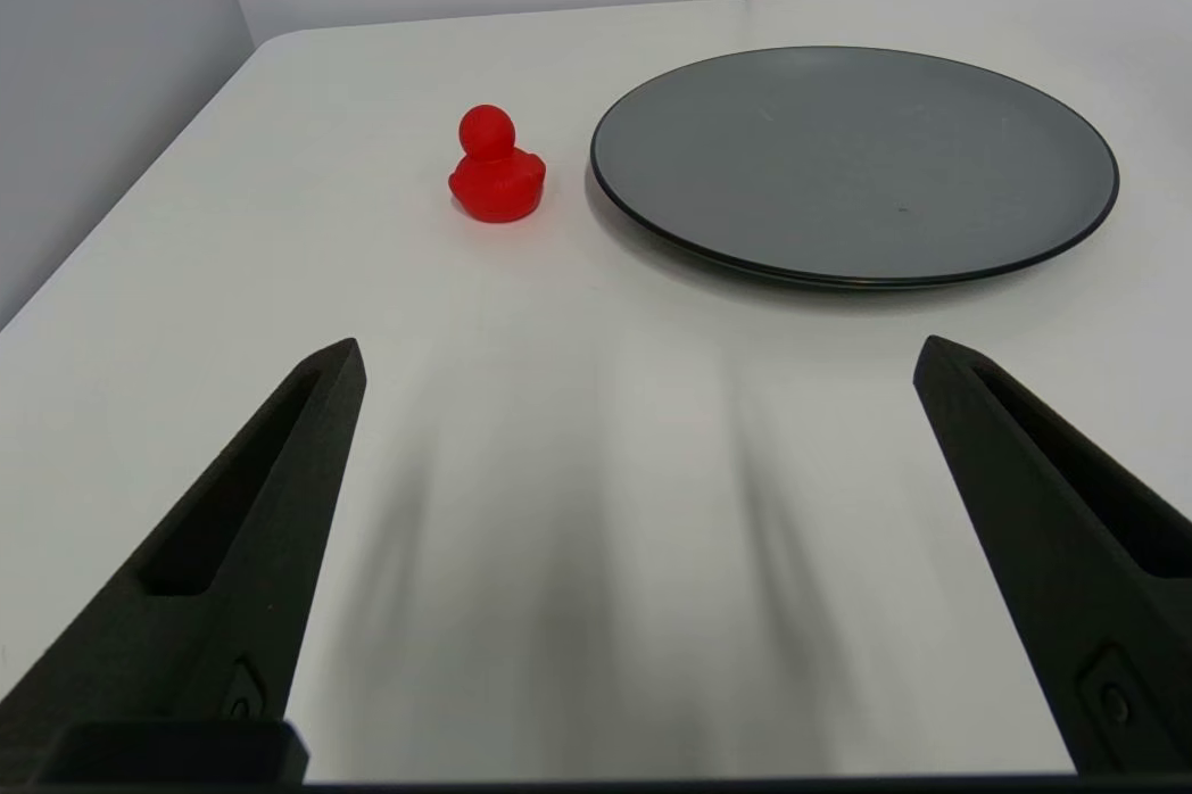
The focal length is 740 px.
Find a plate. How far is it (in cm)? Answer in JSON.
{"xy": [855, 162], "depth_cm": 34.8}
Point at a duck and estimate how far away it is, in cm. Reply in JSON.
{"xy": [496, 170], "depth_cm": 33.4}
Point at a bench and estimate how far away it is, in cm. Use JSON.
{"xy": [197, 315], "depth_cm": 30.8}
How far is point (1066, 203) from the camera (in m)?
0.298
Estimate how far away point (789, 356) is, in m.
0.265
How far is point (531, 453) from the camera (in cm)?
23.9
